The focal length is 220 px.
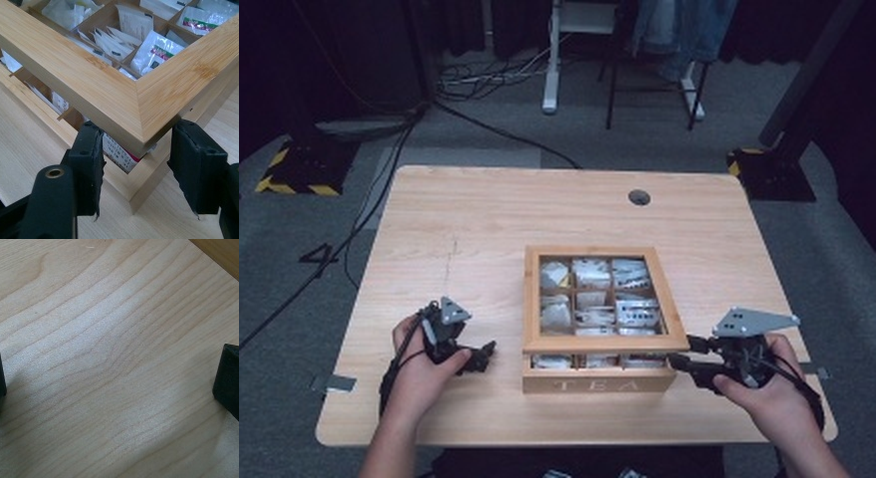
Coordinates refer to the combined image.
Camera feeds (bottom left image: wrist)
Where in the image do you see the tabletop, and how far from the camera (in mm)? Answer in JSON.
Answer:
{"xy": [82, 314], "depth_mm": 108}

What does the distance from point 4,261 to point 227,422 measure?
0.139 meters

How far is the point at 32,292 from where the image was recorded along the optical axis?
4.34 inches

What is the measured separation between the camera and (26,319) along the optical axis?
0.340 ft

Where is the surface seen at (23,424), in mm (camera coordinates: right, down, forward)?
(-40, 27, 85)

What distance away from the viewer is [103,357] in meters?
0.101

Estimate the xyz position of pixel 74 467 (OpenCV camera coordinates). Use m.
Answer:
(-0.018, 0.042, 0.082)

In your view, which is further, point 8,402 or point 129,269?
point 129,269

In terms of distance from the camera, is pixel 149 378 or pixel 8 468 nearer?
pixel 8 468

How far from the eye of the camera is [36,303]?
0.108 meters

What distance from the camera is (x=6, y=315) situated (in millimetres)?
103

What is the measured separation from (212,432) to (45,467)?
0.069m

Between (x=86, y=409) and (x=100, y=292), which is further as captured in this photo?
(x=100, y=292)

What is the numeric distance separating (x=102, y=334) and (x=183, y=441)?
59mm

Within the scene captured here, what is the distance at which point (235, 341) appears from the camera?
0.112 metres

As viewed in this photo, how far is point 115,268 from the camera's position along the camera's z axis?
122 millimetres

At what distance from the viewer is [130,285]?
0.389ft

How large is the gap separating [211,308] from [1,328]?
0.107 meters
